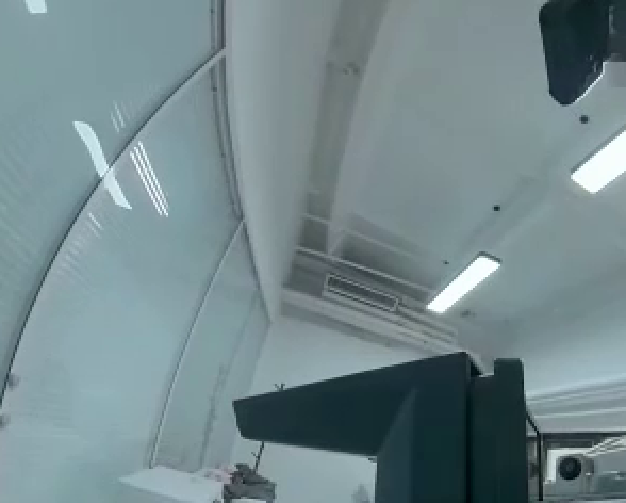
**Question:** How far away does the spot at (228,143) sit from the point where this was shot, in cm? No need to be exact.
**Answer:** Approx. 165 cm

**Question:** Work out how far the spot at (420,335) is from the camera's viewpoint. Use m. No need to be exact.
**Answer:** Approx. 3.58 m

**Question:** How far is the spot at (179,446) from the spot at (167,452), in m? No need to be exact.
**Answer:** Approx. 0.18 m

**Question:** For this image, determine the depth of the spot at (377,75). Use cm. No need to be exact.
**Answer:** Approx. 212 cm

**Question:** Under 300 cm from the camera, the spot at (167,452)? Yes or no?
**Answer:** Yes

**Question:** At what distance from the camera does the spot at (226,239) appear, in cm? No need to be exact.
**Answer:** Approx. 202 cm

